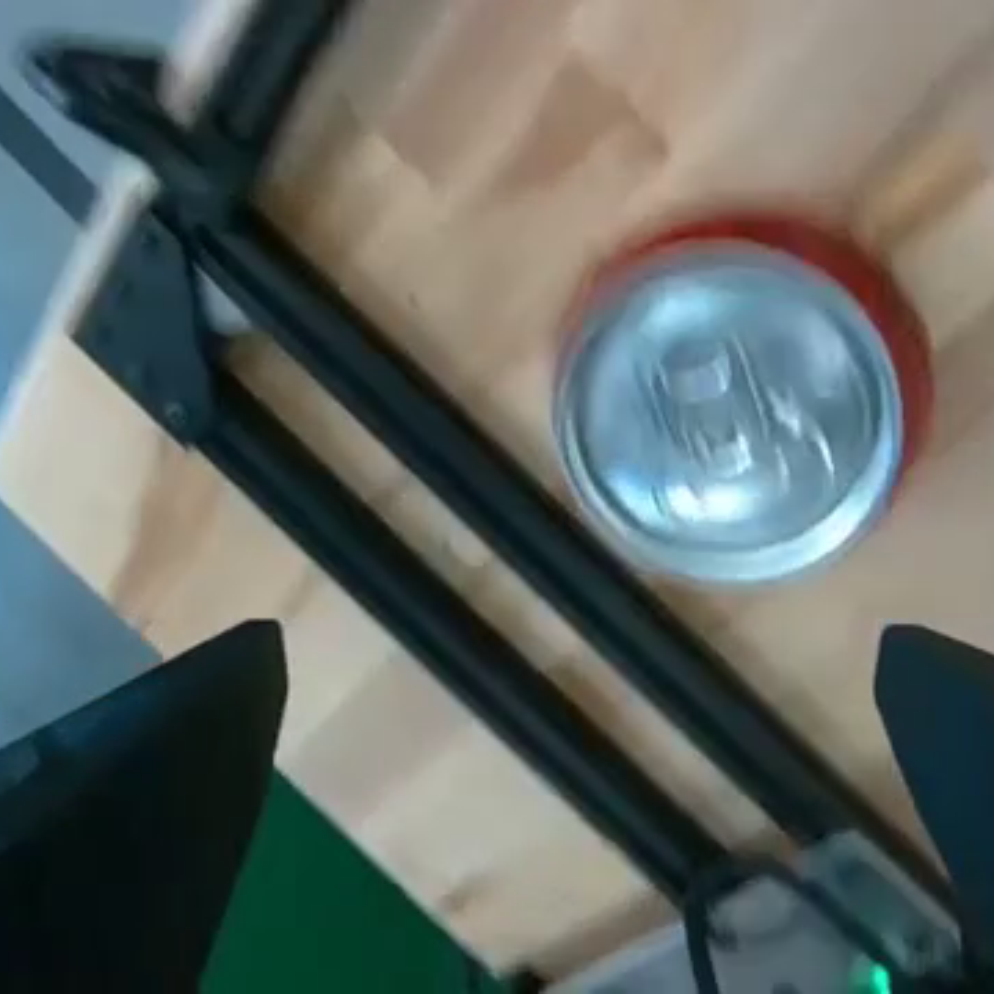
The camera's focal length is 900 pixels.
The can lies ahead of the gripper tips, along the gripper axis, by 1.2 inches.
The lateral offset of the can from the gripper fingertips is 1.0 inches right.
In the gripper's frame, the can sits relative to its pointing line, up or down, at 1.1 inches up.
